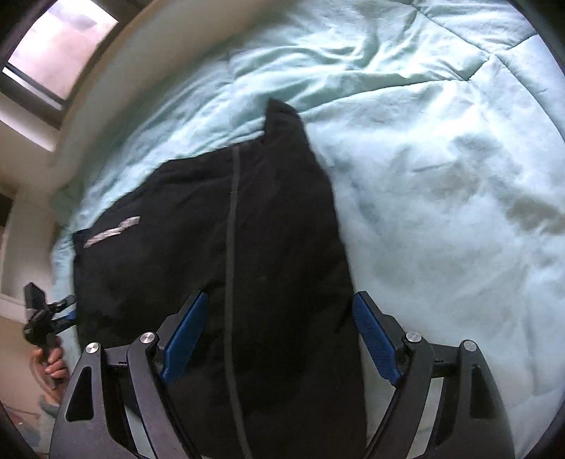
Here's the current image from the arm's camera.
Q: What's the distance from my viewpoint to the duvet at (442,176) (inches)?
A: I'd say 4.5 inches.
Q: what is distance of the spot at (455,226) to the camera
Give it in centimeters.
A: It's roughly 10.7 centimeters from the lens.
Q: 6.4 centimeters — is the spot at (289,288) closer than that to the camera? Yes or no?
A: no
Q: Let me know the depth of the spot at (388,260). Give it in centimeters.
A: It's about 12.6 centimeters away.
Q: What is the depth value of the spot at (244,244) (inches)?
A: The camera is 5.7 inches from the spot at (244,244).
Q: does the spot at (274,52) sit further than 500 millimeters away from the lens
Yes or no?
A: no
